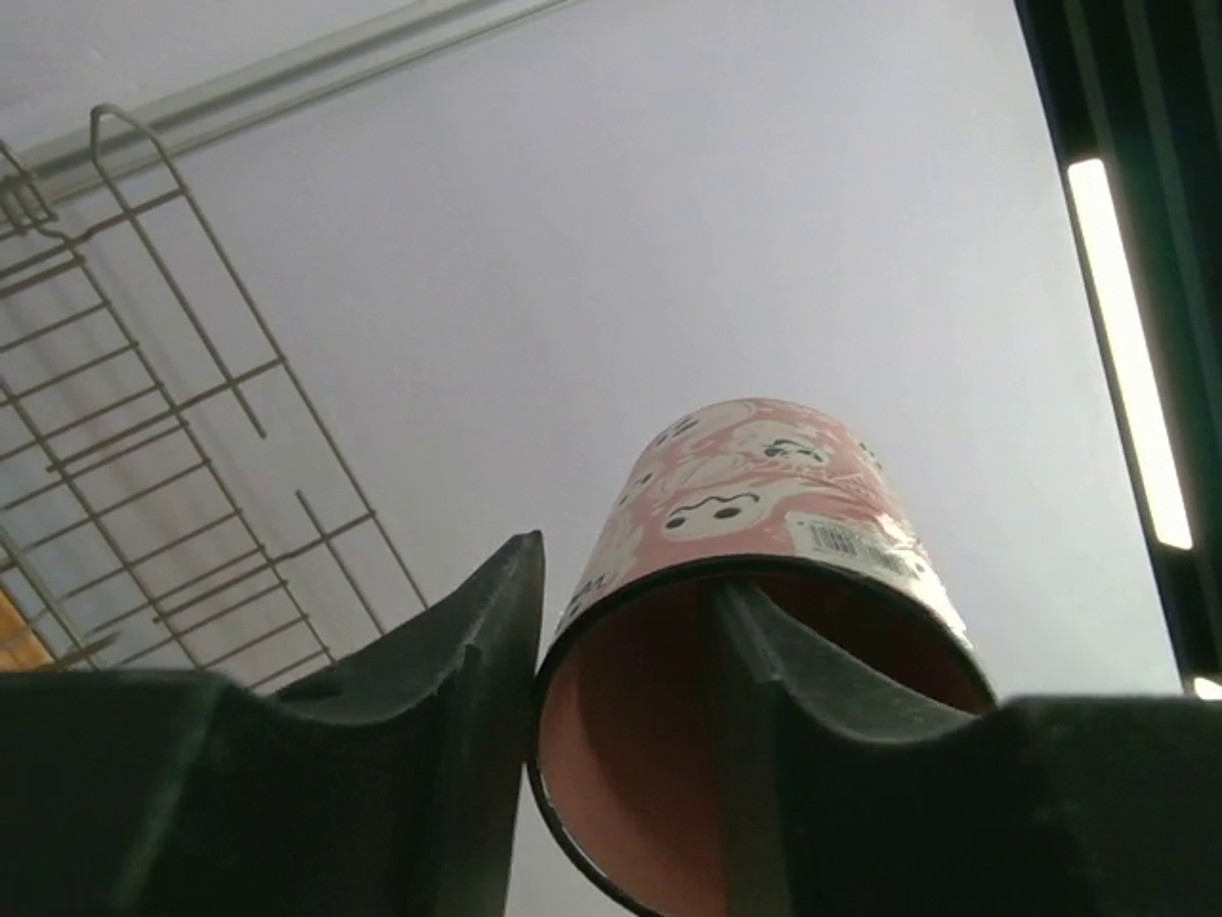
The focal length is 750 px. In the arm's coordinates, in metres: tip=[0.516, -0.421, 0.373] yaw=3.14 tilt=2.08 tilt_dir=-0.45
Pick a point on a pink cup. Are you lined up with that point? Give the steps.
Pink cup: pixel (757, 488)
Going straight down, the gripper lands at: (619, 557)
Gap right in the image: about 0.003 m
Gap up in the image: about -0.008 m, after correcting for the viewing angle (in raw pixels, the point is above the landing spot)
Image right, in the arm's axes = (cos(yaw), sin(yaw)) = (cos(3.14), sin(3.14)) = (-1.000, 0.002)
Image up, in the arm's axes = (-sin(yaw), cos(yaw)) = (-0.002, -1.000)
Move = gap right * image right + gap up * image up = 0.003 * (-1.000, 0.002) + (-0.008) * (-0.002, -1.000) = (-0.003, 0.008) m
Target = tip + move = (0.516, -0.421) + (-0.003, 0.008) = (0.513, -0.413) m
Distance to move = sqrt((-0.003)^2 + 0.008^2) = 0.009 m
Lined up (within 0.02 m)? 0.009 < 0.02, so yes
